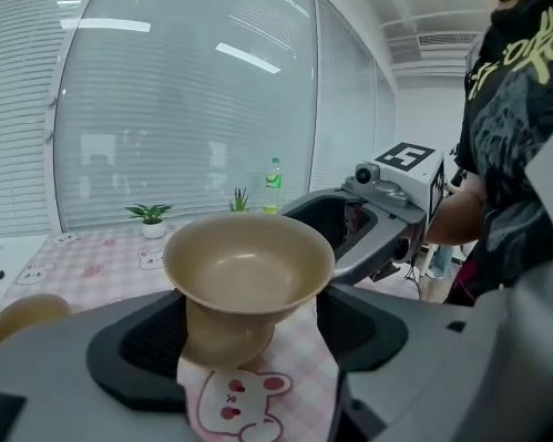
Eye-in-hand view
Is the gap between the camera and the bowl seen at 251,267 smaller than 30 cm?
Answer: Yes.
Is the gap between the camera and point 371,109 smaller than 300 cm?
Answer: Yes.
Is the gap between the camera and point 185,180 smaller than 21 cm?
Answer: No.
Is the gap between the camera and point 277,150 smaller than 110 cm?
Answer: Yes.
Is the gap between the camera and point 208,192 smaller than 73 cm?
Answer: Yes.
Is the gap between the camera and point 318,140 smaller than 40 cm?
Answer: No.
